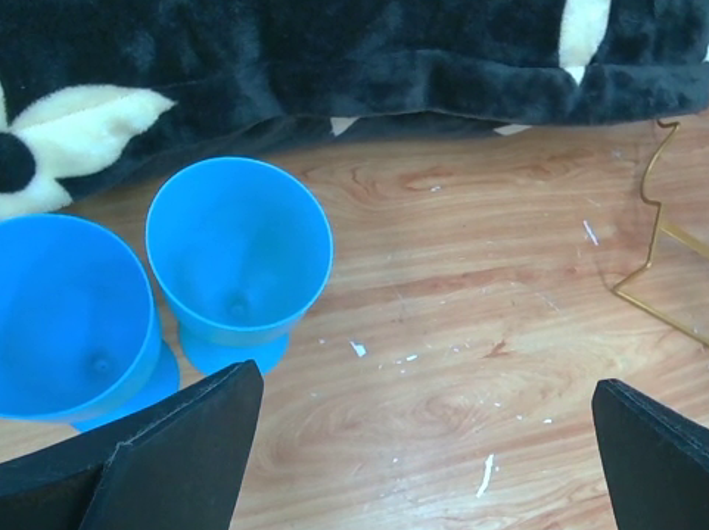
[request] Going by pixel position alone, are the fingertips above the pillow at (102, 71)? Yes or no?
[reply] No.
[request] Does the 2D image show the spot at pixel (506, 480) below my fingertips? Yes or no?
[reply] Yes.
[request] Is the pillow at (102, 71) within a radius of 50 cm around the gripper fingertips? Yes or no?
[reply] Yes.
